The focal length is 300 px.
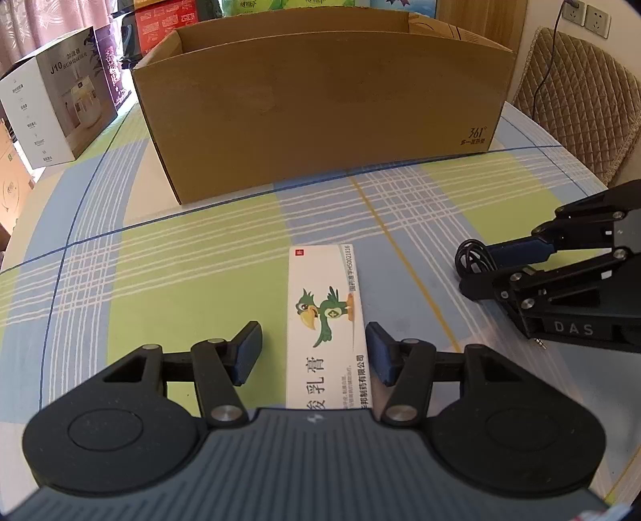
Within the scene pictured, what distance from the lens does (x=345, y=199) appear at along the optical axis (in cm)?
24.6

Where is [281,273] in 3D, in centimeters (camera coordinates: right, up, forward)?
(-2.2, -1.2, 20.0)

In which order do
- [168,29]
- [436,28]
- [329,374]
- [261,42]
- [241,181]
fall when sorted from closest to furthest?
[329,374]
[261,42]
[241,181]
[436,28]
[168,29]

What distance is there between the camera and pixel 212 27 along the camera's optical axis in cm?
27.6

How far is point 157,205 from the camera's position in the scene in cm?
24.6

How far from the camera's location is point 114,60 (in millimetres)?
360

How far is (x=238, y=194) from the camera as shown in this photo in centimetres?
25.2

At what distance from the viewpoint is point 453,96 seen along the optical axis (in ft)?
0.728

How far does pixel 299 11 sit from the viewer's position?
0.291 metres

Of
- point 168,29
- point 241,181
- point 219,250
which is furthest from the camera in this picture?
point 168,29

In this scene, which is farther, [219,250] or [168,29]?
[168,29]

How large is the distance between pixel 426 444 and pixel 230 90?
0.698 ft

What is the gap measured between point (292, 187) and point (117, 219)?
170 mm

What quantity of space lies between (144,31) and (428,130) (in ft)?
1.464

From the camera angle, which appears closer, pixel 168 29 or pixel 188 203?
pixel 188 203

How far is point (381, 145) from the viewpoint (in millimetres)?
252

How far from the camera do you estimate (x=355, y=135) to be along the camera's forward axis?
0.237 meters

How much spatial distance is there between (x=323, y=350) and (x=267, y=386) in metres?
0.043

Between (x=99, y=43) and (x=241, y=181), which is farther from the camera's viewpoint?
(x=99, y=43)

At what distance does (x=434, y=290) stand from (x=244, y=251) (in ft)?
0.445

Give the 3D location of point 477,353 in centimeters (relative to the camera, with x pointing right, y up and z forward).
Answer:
(5.3, -3.2, 8.3)

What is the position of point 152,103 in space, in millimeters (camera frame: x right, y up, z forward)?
(-111, 103, 163)

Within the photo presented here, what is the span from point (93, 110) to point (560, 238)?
57.0 cm
